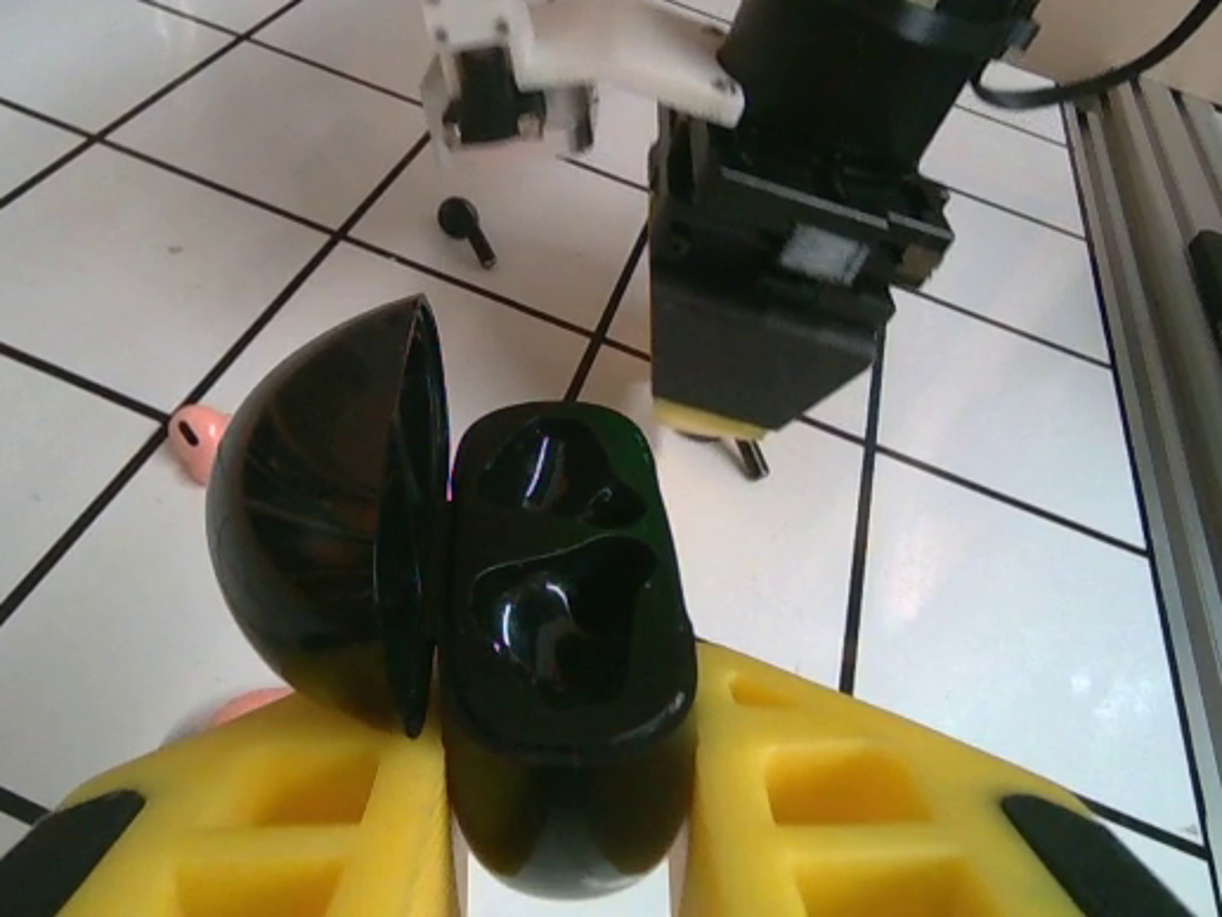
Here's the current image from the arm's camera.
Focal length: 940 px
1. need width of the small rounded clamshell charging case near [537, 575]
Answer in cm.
4.5
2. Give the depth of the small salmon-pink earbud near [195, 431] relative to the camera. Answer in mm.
249
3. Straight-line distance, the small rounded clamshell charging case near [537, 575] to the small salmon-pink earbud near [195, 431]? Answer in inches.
7.6
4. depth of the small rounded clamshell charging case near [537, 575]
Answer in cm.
8.0
